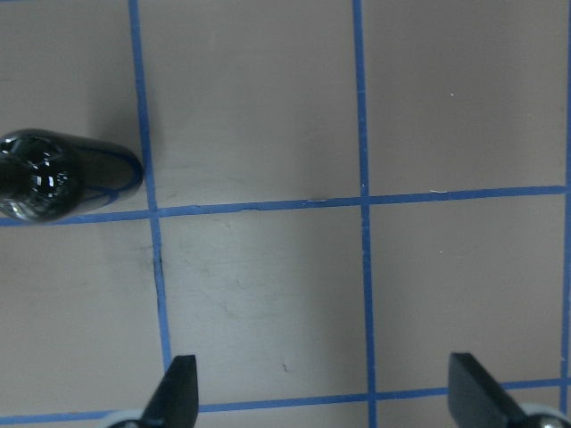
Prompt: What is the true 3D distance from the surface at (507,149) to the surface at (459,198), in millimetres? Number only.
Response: 77

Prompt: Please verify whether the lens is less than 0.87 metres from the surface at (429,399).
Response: Yes

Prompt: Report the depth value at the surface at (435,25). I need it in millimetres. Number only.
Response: 453

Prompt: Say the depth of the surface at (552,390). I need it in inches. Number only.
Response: 20.0

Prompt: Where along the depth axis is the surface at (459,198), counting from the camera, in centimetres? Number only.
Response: 47.6

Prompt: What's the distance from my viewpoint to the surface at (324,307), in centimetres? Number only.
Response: 48.6

